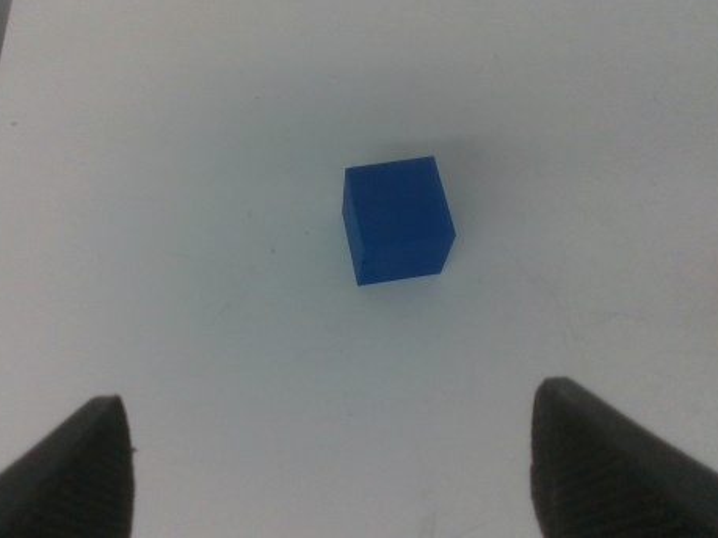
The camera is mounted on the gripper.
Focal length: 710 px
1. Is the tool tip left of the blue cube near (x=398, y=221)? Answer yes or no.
yes
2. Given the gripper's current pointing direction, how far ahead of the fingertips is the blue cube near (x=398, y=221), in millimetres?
244 millimetres
